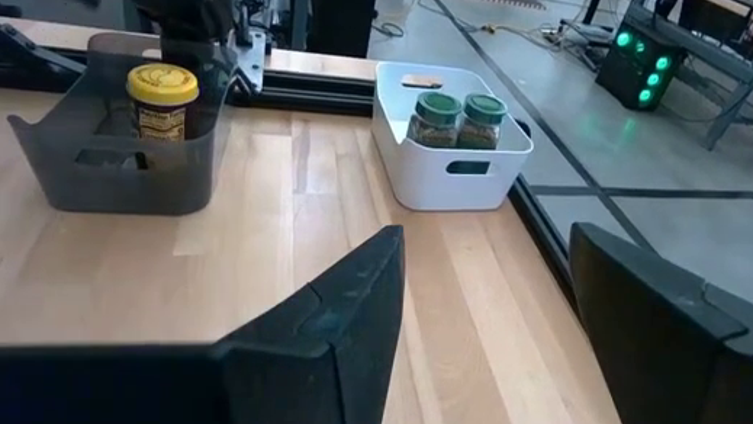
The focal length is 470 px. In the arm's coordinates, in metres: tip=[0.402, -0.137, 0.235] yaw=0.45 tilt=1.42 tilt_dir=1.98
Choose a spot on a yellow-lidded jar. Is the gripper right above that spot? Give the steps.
Yellow-lidded jar: pixel (164, 100)
Going straight down, the gripper lands: below the image
Gap right in the image ≈ -0.198 m
Gap up in the image ≈ 0.254 m
Image right, in the arm's axes = (cos(yaw), sin(yaw)) = (cos(0.45), sin(0.45)) = (0.900, 0.435)
Image up, in the arm's axes = (-sin(yaw), cos(yaw)) = (-0.435, 0.900)
Move = gap right × image right + gap up × image up = -0.198 × (0.900, 0.435) + 0.254 × (-0.435, 0.900) = (-0.289, 0.142) m
New position = tip + move = (0.402, -0.137) + (-0.289, 0.142) = (0.113, 0.005) m
Length of the move = √((-0.289)² + 0.142²) = 0.322 m
Lined up (within 0.02 m)? 0.322 ≥ 0.02, so no
